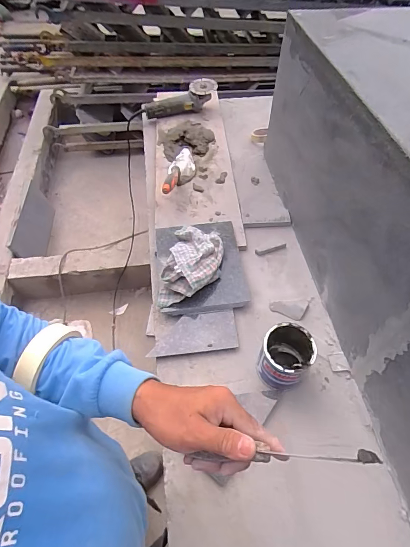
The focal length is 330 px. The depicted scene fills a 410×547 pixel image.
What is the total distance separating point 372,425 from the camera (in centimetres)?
68.9

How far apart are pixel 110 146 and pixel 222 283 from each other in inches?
78.12

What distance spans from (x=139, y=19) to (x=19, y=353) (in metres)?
2.486

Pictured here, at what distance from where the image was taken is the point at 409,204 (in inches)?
19.61

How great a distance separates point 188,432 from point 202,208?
2.574 feet

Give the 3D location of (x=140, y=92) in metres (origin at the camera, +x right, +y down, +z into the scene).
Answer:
(-0.435, -1.227, 2.218)

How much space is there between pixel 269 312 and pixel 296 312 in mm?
67

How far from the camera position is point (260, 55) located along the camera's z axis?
2230 millimetres

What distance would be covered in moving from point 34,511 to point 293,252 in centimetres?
81.8

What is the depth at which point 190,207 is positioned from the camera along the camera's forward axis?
101.9 cm

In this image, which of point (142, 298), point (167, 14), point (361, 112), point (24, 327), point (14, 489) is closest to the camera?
point (14, 489)

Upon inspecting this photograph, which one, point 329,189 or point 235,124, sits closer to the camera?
point 329,189

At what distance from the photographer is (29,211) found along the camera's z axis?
6.390ft

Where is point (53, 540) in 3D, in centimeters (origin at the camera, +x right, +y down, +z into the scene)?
(-10.8, 18.9, 24.9)

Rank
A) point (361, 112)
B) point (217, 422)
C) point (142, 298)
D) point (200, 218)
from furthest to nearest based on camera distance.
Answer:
point (142, 298)
point (200, 218)
point (361, 112)
point (217, 422)

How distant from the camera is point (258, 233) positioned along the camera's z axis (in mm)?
974

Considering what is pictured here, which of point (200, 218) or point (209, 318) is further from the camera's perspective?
point (200, 218)

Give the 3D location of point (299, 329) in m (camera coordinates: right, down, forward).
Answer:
(0.192, 0.112, 0.683)

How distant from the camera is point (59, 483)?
271 mm

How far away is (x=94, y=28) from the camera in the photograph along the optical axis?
7.415 ft

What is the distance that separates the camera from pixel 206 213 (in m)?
1.002

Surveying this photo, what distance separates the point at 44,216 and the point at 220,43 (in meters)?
1.582

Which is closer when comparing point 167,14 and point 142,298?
point 142,298
